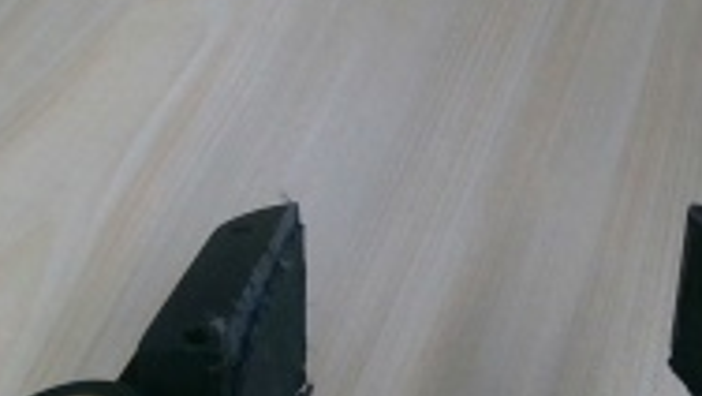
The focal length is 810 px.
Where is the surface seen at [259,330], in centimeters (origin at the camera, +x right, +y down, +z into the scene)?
(-0.9, 1.3, 8.0)

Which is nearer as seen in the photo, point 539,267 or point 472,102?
point 539,267

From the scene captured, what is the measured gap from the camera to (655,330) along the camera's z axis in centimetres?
18.6

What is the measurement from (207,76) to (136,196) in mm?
42

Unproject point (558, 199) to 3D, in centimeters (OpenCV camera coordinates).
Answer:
(5.4, 0.1, 20.7)

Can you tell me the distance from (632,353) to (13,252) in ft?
0.504

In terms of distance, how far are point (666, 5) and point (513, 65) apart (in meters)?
0.053

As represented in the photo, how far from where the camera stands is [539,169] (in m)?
0.212

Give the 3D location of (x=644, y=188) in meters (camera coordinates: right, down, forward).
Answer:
(0.077, -0.002, 0.207)

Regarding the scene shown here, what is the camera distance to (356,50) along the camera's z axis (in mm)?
237

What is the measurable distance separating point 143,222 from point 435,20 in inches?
4.02

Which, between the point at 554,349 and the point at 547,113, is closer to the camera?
the point at 554,349

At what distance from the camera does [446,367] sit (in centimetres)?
18.6

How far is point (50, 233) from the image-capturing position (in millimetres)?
212

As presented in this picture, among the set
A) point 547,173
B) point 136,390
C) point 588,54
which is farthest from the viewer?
point 588,54

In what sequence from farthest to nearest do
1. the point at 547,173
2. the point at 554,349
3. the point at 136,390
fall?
the point at 547,173 > the point at 554,349 > the point at 136,390

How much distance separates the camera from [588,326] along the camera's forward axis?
18.8 cm

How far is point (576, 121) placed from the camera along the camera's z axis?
21.9 centimetres

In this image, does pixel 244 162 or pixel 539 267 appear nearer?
pixel 539 267

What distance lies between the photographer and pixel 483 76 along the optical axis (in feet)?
0.752

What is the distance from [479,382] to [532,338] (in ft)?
0.055

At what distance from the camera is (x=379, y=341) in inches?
7.48

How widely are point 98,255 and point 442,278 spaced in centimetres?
8.6
